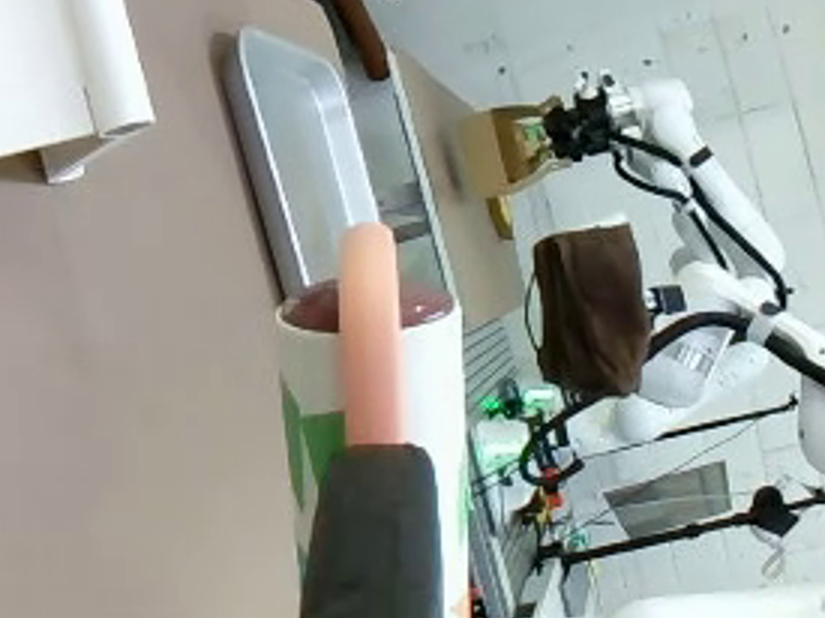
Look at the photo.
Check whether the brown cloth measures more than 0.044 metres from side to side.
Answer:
Yes.
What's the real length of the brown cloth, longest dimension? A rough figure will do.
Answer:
Roughly 0.16 metres at its longest.
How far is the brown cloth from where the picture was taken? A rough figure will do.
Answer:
Estimated at 0.99 metres.
